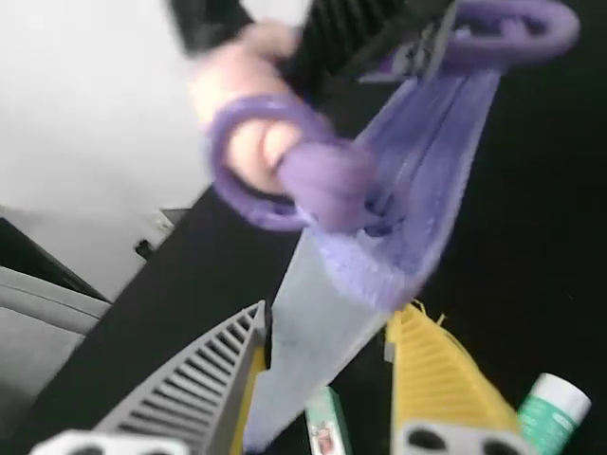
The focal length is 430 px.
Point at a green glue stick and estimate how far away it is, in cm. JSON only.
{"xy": [555, 409], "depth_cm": 19.3}
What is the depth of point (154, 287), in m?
0.465
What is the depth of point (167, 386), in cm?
8.9
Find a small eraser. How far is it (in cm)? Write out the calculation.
Pixel: (324, 427)
Edge pixels: (307, 426), (343, 419)
Size in pixels = √((343 − 307)² + (426 − 419)²) = 37 px
Physical size ≈ 2.2 cm
Depth = focal length × physical size ÷ size in pixels = 430 × 2.2 ÷ 37 = 25.6 cm
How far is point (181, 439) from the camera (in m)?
0.074
